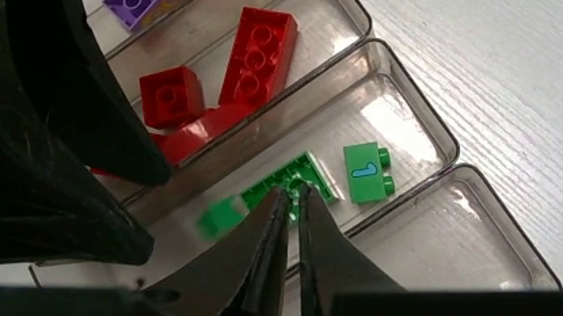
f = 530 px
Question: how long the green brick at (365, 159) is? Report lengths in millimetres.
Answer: Approx. 32 millimetres

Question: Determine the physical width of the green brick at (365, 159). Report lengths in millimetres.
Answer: Approx. 21 millimetres

